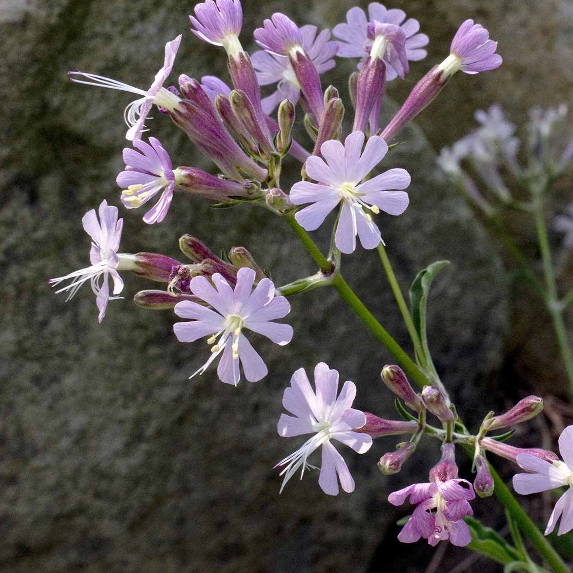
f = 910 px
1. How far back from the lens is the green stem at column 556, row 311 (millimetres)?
232 millimetres
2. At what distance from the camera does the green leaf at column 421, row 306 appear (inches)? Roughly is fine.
6 inches
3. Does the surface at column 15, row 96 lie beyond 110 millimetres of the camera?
yes
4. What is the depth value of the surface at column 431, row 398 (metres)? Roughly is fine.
0.13 metres
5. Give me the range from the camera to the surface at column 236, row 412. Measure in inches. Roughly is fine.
8 inches
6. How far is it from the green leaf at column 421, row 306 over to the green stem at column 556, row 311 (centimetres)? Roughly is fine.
10 centimetres
